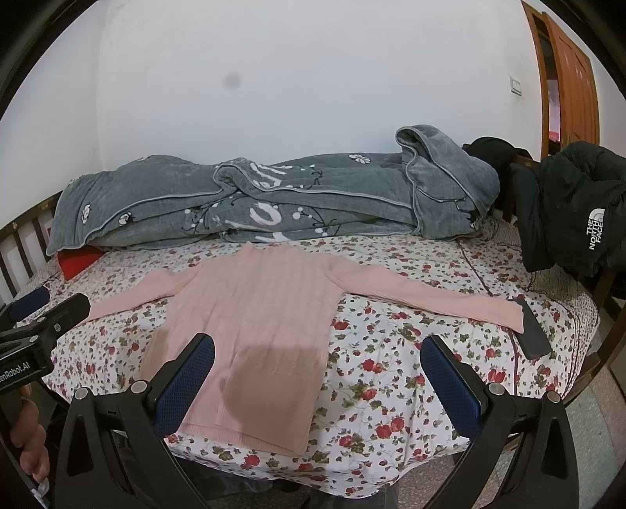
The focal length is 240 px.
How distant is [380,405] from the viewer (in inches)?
10.98

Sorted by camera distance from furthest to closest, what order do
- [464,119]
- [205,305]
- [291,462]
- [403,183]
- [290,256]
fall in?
[464,119]
[403,183]
[290,256]
[205,305]
[291,462]

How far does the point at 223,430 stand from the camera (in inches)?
10.17

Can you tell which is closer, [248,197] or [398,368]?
[398,368]

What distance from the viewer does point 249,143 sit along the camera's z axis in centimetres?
87.7

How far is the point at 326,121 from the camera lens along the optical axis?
2.780ft

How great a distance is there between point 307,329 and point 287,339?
3.7 cm

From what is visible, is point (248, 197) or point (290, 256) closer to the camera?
point (290, 256)

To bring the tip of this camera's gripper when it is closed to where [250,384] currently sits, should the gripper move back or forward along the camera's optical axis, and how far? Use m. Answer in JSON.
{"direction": "forward", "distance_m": 0.174}

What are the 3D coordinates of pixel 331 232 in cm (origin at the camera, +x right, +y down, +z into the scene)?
(4.2, -10.3, 71.2)

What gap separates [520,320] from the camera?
33.4 cm

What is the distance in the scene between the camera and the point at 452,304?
399 millimetres

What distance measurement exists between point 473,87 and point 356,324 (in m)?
1.191

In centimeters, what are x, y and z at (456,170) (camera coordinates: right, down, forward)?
(42.1, -29.5, 60.6)

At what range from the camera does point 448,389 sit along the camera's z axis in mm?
77

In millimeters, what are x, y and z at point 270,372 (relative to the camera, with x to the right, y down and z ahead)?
(-68, 152, 318)

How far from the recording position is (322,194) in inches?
26.76

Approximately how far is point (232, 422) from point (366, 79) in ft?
3.702

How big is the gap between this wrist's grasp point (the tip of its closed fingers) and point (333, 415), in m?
0.218

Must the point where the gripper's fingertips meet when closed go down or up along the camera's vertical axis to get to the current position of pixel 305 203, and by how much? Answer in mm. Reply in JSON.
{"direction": "up", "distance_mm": 221}

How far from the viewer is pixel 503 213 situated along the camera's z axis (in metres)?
0.686

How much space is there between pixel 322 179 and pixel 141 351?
678 mm

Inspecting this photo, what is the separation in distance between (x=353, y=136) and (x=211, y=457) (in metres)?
1.067

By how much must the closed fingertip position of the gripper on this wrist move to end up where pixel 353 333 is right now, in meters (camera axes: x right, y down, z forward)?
(0.056, 0.071, 0.246)

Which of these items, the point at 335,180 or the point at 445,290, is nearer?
the point at 445,290

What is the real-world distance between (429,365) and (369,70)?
106.4cm

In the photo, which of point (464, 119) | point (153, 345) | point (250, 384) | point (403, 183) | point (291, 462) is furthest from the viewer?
point (464, 119)
